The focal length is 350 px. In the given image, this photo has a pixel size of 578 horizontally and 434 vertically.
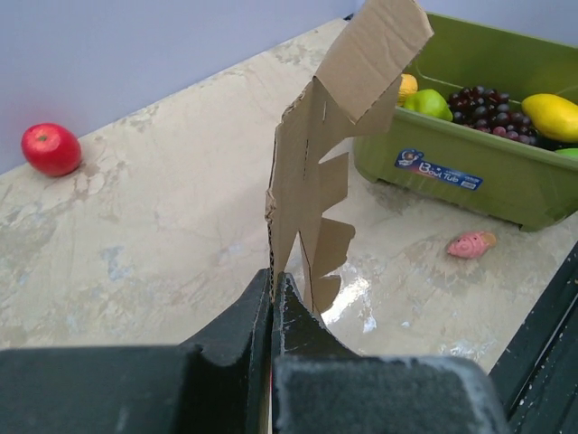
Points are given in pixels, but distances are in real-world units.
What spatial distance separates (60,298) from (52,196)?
0.584 ft

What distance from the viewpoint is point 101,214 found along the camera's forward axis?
1.720 ft

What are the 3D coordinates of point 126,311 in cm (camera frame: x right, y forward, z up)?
(-21.4, 44.6, -11.7)

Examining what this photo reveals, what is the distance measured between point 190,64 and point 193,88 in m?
0.044

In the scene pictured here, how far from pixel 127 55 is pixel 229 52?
215 mm

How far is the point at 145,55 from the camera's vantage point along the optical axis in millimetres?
606

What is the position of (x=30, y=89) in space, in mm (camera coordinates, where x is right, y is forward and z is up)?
(-393, 517, 193)

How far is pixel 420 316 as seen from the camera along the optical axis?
18.23 inches

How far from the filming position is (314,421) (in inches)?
1.17

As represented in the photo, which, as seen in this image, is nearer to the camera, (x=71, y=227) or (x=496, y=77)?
(x=71, y=227)

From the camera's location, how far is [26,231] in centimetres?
50.1

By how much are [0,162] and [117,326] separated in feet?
1.145

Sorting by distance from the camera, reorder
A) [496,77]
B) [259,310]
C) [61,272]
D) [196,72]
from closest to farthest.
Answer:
[259,310], [61,272], [496,77], [196,72]

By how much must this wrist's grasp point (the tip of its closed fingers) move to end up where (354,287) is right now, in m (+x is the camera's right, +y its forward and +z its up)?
(0.090, 0.334, -0.067)

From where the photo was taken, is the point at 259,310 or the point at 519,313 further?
the point at 519,313

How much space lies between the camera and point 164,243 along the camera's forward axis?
0.503 meters

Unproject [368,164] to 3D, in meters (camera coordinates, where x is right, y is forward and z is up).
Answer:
(0.116, 0.556, 0.088)

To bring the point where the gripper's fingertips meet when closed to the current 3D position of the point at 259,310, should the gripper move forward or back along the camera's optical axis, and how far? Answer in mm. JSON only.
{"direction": "back", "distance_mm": 50}

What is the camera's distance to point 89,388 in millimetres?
31

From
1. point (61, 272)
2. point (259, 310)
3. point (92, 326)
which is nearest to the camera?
point (259, 310)

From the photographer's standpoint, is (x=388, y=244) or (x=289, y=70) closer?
(x=388, y=244)

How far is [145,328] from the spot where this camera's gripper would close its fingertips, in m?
0.356

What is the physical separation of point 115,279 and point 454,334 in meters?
0.453

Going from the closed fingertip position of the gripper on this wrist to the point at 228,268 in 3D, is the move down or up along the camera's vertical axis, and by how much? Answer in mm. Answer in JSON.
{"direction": "down", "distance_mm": 43}

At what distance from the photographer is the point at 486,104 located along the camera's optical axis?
0.603 meters

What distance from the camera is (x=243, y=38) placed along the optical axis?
0.728 metres

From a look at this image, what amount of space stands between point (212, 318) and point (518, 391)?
0.383 m
